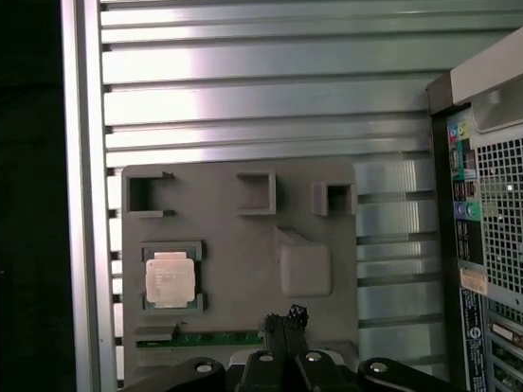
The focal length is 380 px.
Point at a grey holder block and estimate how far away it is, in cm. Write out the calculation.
Pixel: (333, 198)
Endpoints: (312, 199), (356, 199)
Span in pixels = 356 − 312 = 44 px
Real span ≈ 4.0 cm
Distance from the camera = focal length × real span / span in pixels = 380 × 4.0 / 44 = 34.5 cm
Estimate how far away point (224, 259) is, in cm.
34.9
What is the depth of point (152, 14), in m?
0.36
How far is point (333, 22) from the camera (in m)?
0.36
